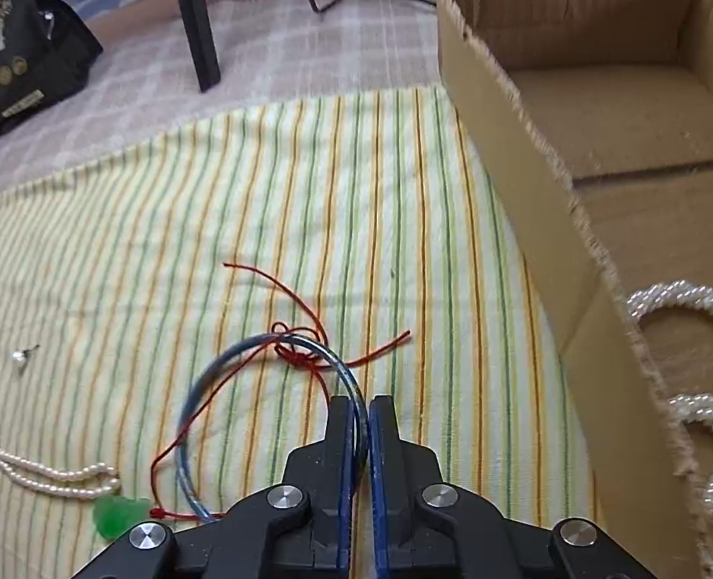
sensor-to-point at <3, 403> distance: 16.0 cm
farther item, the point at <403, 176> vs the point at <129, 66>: the point at <129, 66>
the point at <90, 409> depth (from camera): 15.2 cm
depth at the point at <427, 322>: 14.8 cm
